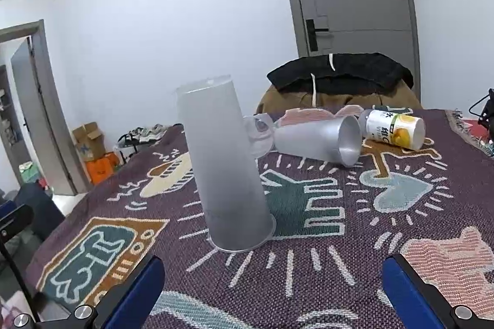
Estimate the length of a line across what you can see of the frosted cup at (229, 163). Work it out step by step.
Physical size ≈ 6.4 cm
Endpoints: (194, 173), (253, 157)
Size in pixels = √((253 - 194)² + (173 - 157)²) = 61 px
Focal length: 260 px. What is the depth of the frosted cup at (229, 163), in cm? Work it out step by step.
Depth = focal length · physical size / size in pixels = 260 · 6.4 / 61 = 27.3 cm
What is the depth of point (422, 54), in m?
1.449
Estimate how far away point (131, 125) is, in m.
2.161
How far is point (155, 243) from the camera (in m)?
0.319
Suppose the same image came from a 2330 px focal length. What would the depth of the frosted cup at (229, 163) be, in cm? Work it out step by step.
Depth = focal length · physical size / size in pixels = 2330 · 6.4 / 61 = 244.5 cm
